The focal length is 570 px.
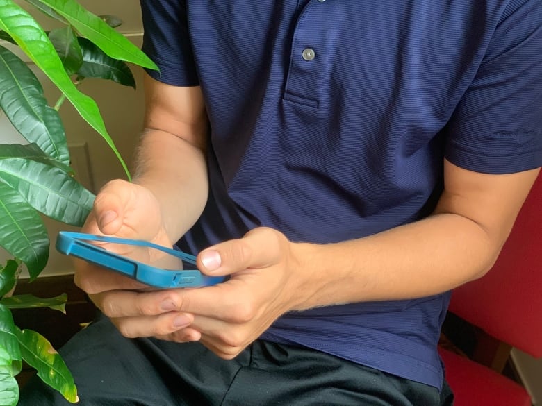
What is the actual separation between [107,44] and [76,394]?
381mm

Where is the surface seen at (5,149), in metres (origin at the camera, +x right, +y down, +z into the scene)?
(-0.27, -0.05, 0.58)

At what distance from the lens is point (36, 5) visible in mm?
592

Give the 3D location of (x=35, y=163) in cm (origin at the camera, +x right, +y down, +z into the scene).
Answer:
(-24, -4, 58)

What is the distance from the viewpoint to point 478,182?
68 centimetres

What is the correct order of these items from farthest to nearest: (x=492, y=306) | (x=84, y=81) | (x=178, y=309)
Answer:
(x=84, y=81) > (x=492, y=306) > (x=178, y=309)

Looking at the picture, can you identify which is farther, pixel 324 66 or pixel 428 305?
pixel 428 305

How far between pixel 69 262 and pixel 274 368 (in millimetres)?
777

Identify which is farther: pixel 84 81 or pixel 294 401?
pixel 84 81

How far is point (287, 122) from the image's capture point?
2.33 feet

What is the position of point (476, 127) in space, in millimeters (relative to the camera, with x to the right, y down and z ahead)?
(233, -86, 652)

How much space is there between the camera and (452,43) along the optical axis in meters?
0.62

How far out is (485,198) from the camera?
2.25 ft

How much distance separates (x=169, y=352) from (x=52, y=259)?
715mm

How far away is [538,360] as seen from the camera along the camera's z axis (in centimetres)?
116

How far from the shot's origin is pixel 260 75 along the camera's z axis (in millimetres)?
729

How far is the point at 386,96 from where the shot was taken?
0.66 meters

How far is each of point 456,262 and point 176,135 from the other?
17.0 inches

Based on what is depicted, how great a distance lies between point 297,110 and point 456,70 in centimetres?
19

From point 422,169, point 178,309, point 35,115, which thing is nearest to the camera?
point 178,309

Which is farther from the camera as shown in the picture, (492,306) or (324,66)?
(492,306)

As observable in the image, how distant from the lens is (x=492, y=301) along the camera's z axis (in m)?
0.86

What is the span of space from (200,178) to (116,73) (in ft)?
0.66
